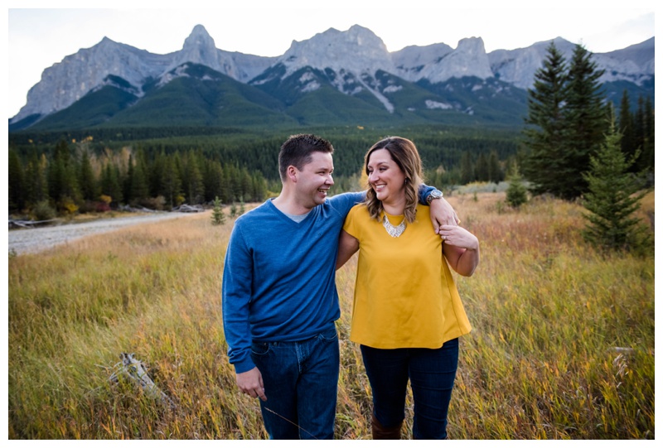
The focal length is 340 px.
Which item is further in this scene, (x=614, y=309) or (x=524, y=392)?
(x=614, y=309)

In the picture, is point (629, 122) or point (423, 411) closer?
point (423, 411)

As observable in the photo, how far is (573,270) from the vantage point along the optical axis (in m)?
5.25

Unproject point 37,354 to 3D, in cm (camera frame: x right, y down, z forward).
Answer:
(-371, 165, 423)

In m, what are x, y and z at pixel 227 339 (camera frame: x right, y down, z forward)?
(-0.55, 0.61, 1.76)

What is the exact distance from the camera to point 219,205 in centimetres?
1653

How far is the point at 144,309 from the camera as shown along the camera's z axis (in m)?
5.40

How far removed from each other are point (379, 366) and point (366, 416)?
1.06 metres

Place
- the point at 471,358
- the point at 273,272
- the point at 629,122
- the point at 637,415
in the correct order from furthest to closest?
the point at 629,122 > the point at 471,358 > the point at 637,415 > the point at 273,272

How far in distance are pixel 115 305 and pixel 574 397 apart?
21.0 ft

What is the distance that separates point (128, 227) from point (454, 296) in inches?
876

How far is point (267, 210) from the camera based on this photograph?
193 centimetres

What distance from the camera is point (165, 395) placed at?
2.99m

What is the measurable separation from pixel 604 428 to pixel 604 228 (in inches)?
233

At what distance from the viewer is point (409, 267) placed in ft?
6.26

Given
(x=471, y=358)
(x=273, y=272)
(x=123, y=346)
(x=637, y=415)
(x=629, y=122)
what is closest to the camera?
(x=273, y=272)

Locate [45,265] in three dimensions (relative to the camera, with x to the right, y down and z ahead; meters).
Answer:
(-7.78, 1.13, 9.12)

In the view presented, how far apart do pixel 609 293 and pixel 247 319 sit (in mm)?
4564

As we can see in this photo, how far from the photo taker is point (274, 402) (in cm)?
194

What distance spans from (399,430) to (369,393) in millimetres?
782

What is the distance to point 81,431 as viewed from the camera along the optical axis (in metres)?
2.77

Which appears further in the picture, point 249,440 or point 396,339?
point 249,440

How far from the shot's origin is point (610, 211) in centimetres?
665
